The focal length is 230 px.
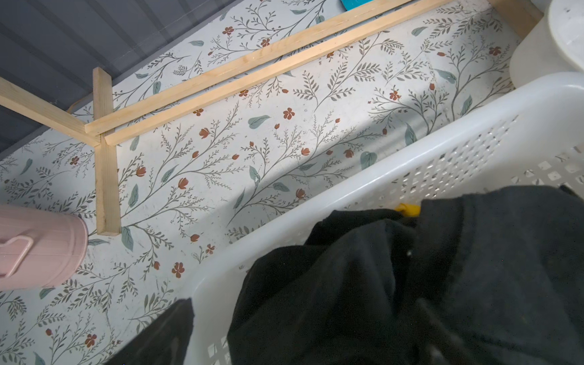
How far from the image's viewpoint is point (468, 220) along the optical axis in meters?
0.10

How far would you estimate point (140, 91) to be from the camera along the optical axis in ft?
1.25

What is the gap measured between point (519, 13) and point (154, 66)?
532 millimetres

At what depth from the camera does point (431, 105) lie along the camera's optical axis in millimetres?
279

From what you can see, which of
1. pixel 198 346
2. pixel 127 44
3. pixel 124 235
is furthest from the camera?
pixel 127 44

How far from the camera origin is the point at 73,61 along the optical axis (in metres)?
0.38

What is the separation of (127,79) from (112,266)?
287 mm

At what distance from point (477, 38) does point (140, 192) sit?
0.50 m

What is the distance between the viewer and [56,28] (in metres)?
0.34

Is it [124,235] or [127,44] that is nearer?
[124,235]

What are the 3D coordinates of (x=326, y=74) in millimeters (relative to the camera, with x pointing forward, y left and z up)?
(323, -50, 146)

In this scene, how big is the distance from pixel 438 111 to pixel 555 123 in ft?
0.38

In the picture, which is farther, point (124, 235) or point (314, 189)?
point (124, 235)

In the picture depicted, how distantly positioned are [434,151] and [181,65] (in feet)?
1.29

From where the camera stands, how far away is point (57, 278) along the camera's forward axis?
0.967 ft

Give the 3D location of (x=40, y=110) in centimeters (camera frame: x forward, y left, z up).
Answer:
(27.2, 28.8, 7.8)

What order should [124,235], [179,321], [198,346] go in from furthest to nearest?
[124,235], [198,346], [179,321]

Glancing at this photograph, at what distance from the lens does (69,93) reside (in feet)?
1.36

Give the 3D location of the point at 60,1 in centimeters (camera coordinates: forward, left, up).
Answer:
(32.6, 31.9, 23.4)

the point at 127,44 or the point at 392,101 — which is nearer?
the point at 392,101

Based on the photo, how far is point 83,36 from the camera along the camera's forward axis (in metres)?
0.37

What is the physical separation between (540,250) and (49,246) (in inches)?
17.02

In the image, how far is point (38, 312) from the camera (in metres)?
0.30
